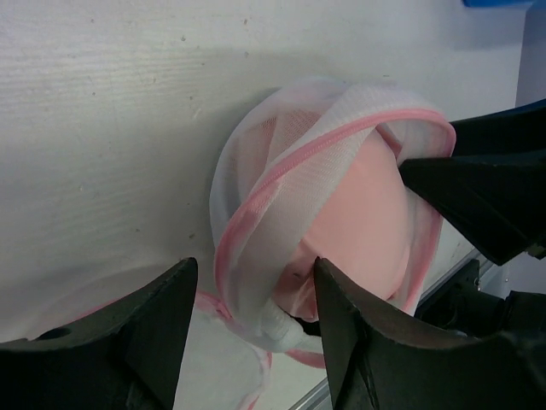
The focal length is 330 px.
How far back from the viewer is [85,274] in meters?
0.165

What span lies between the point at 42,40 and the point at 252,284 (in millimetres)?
136

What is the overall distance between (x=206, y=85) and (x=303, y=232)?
0.111 meters

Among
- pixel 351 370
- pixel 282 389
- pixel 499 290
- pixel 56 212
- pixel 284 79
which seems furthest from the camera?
pixel 499 290

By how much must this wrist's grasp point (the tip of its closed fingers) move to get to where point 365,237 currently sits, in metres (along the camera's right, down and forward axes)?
(0.052, -0.010, 0.019)

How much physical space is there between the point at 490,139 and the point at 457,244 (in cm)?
30.4

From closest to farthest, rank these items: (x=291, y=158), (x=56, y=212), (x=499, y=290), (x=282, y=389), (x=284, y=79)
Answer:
1. (x=291, y=158)
2. (x=56, y=212)
3. (x=284, y=79)
4. (x=282, y=389)
5. (x=499, y=290)

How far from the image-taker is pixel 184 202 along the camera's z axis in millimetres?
194

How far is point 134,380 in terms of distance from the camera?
7.7 cm

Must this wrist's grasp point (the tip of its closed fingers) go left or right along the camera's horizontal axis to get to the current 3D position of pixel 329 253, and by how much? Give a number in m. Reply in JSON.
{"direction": "right", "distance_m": 0.032}

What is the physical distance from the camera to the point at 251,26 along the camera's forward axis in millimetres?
204

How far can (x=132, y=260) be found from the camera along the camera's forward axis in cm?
18.0

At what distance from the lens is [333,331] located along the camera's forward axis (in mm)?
106

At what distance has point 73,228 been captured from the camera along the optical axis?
15.9cm

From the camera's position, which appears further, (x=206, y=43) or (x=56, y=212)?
(x=206, y=43)

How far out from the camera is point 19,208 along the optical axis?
0.144 metres

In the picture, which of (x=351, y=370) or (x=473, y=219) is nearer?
(x=351, y=370)

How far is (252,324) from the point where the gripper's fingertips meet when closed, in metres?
0.028

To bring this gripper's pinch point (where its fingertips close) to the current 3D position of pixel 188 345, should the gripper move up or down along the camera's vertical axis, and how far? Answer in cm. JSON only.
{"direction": "down", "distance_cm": 6.4}

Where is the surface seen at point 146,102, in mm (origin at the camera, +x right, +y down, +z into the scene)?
(-68, -54, 171)

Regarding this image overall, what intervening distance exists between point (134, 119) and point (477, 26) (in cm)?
44.5

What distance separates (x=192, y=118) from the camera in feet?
0.619

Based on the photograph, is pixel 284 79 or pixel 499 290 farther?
pixel 499 290

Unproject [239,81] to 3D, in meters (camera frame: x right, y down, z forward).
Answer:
(-0.024, -0.078, 0.204)

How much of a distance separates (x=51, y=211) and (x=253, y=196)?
9.8 cm

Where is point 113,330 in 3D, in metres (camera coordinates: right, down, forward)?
(-0.037, 0.027, 0.073)

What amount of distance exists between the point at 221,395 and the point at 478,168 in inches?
8.86
